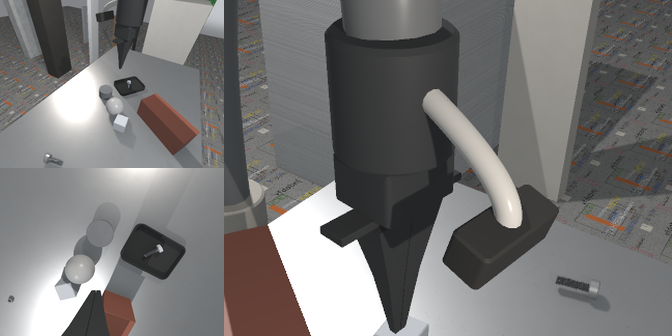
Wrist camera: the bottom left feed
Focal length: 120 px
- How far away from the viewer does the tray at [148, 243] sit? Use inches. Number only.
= 11.9
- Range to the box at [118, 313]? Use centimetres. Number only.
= 27.0
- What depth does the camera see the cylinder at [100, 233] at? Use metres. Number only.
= 0.257
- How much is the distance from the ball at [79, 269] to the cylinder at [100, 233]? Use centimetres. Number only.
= 8.5
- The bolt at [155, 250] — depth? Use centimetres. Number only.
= 29.3
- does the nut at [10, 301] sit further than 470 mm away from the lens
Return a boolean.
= False
